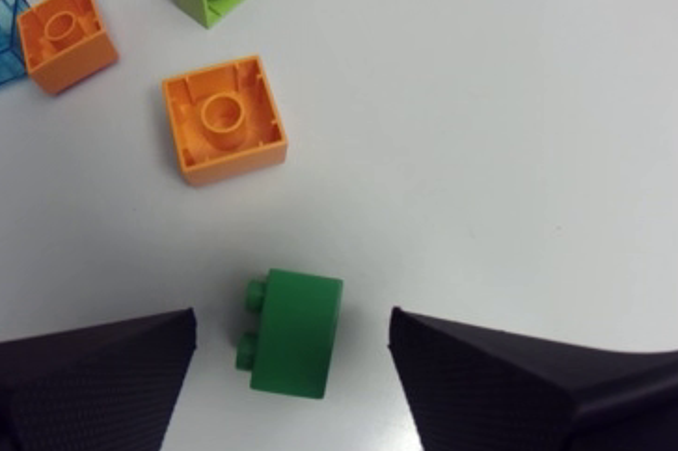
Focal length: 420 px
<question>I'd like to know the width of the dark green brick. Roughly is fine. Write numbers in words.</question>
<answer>Two centimetres</answer>
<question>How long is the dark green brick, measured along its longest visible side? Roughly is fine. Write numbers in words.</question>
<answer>Three centimetres</answer>
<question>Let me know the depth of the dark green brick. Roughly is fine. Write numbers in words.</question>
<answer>Ten centimetres</answer>
